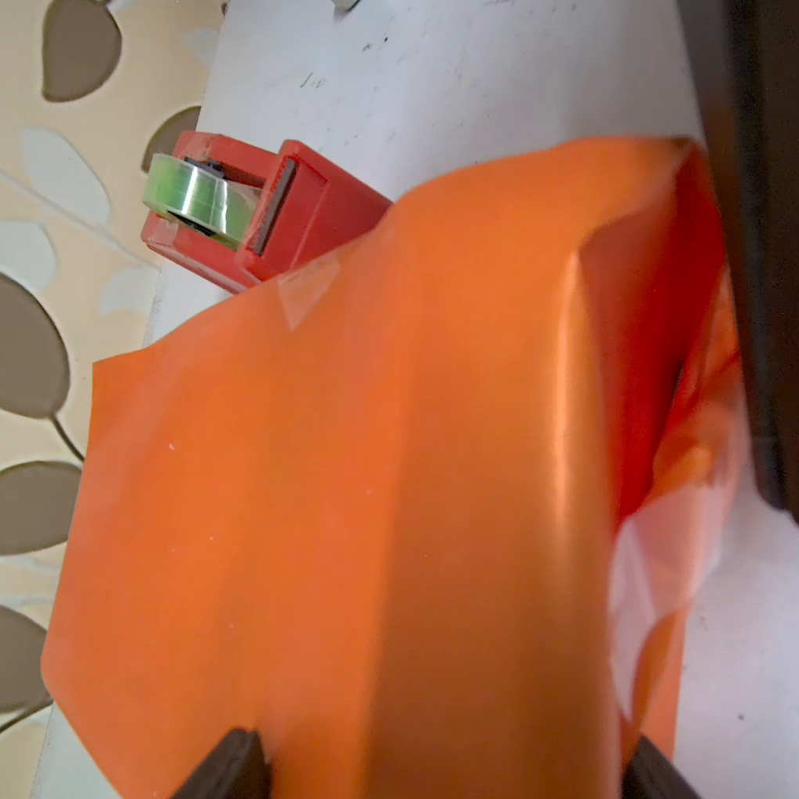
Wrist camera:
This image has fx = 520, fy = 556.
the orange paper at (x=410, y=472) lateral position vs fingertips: Left: 4 mm.
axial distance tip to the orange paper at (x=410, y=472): 15 mm.
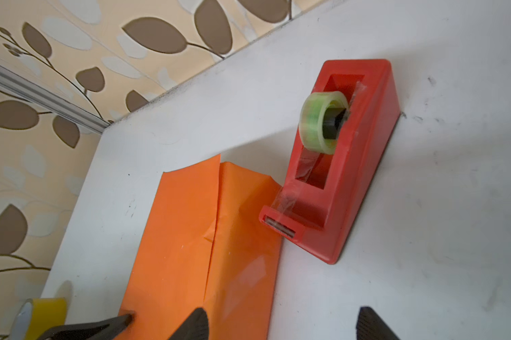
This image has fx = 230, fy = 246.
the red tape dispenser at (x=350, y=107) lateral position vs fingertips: Right: 53 mm.
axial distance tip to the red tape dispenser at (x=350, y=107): 116 mm.
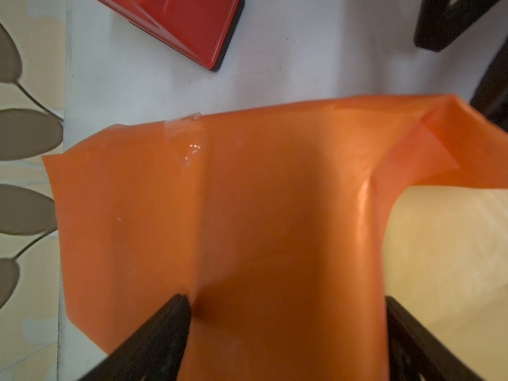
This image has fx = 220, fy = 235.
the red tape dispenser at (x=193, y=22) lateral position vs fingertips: Left: 64 mm.
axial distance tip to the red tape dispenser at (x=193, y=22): 127 mm.
